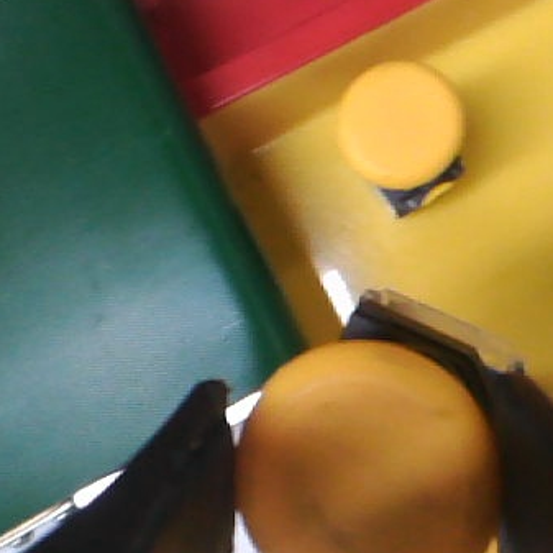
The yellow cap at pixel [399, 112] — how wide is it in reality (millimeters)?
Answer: Around 37mm
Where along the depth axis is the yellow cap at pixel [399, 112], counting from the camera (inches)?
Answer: Around 9.3in
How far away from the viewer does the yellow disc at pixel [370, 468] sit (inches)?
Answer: Around 4.0in
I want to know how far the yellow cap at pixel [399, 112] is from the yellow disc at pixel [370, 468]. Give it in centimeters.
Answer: Around 14.8cm
